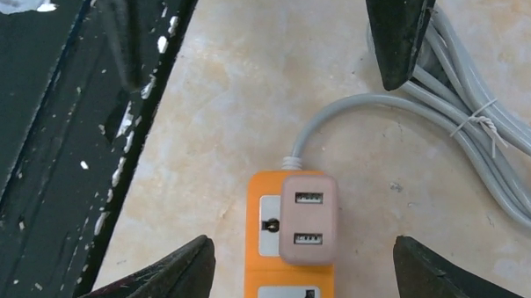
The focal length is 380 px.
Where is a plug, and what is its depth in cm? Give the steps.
Pixel: (307, 243)
Edges: (307, 265), (310, 174)
Size in the image = sqrt((310 - 307)^2 + (265 - 174)^2) = 91 px
Physical size: about 4.0 cm
Depth = focal length * physical size / size in the image = 380 * 4.0 / 91 = 16.7 cm
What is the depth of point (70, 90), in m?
0.248
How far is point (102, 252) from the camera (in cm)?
23.5
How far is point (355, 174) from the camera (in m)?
0.248
